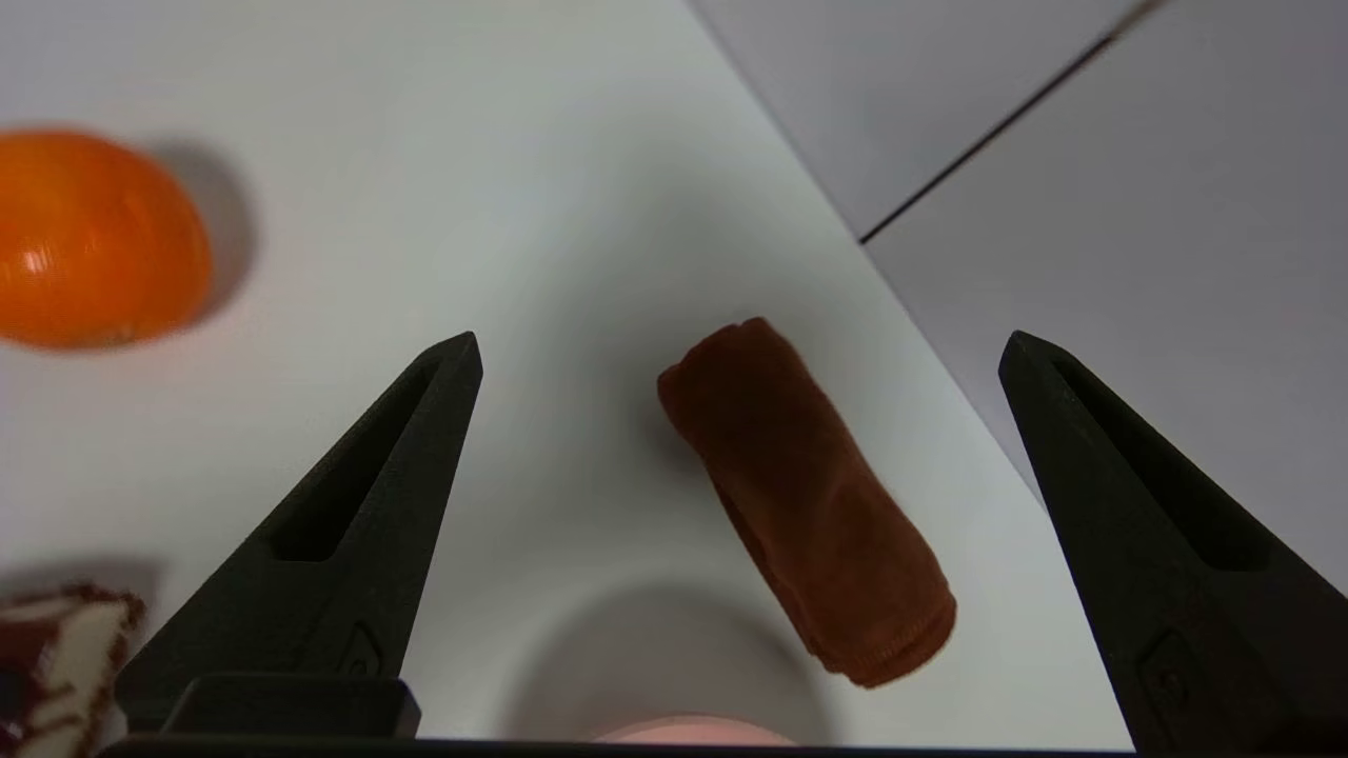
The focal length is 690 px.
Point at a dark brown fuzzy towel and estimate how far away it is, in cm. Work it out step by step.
Position in the image: (845, 559)
Endpoints: (710, 337), (912, 670)
Span in pixels = √((912 - 710)² + (670 - 337)²) = 389 px
True span ≈ 15.4 cm
Depth = focal length · true span / span in pixels = 690 · 15.4 / 389 = 27.3 cm
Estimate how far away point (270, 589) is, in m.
0.068
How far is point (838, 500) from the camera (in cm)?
27.7
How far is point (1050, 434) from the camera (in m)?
0.103
